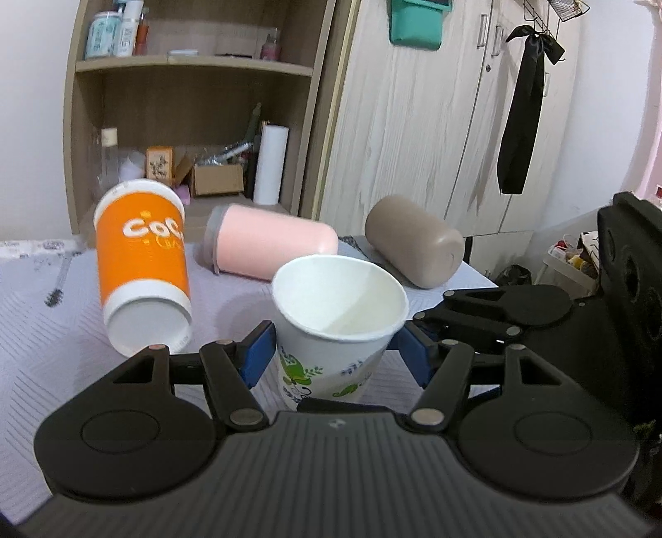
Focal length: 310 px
Prompt: depth from camera for the taupe tumbler @ (414,242)
Roughly is fine.
Response: 31 centimeters

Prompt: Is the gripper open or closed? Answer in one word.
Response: Open

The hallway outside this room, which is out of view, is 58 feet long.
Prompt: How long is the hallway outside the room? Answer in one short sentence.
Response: The hallway is 58 feet long.

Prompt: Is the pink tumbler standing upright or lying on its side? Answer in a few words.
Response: Lying on its side

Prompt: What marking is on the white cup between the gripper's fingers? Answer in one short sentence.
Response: It has a printed design with green shapes on it.

